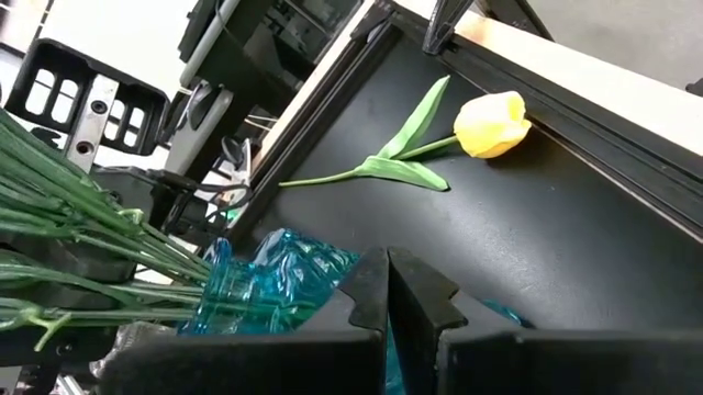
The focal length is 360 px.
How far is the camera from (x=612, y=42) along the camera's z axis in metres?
1.151

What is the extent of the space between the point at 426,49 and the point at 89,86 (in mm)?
223

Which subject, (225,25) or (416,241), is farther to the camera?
(225,25)

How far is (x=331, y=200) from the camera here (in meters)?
0.352

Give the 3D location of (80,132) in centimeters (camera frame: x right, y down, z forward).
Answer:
(-12.6, -3.0, 16.1)

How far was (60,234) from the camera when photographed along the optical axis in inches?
5.21

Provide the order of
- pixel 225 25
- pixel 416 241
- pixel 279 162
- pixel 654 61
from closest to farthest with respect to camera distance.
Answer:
pixel 416 241 → pixel 279 162 → pixel 225 25 → pixel 654 61

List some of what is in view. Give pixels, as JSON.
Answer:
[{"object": "blue vase", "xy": [264, 279]}]

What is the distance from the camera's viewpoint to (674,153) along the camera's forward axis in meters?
0.135

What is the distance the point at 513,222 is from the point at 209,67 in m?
0.675

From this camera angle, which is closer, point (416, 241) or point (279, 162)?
point (416, 241)

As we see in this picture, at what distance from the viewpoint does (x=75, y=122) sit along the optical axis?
16.4 centimetres

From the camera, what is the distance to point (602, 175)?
164mm

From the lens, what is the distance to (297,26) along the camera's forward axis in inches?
120.35

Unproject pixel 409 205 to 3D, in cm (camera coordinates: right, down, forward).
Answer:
(3.7, 0.6, 26.0)

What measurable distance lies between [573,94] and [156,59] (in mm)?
2999

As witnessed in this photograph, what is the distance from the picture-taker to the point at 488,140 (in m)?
0.197
